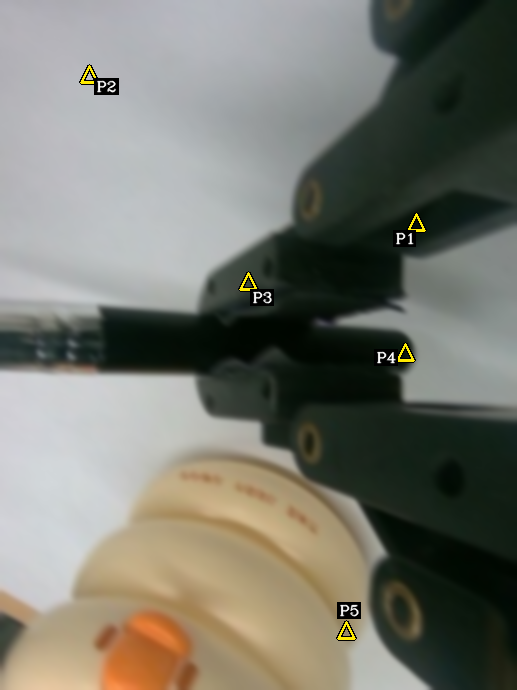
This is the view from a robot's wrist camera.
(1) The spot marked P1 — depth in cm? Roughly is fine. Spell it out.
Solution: Eight centimetres.
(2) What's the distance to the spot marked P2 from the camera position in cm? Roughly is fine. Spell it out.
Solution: Fourteen centimetres.
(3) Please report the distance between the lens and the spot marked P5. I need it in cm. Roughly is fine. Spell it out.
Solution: Sixteen centimetres.
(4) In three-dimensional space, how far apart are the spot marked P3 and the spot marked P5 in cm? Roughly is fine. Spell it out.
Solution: Thirteen centimetres.
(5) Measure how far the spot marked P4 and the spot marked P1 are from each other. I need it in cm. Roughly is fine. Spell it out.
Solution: Four centimetres.
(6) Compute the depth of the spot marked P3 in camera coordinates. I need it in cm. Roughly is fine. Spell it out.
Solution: Nine centimetres.
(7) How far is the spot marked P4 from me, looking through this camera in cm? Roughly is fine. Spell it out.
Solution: Eleven centimetres.
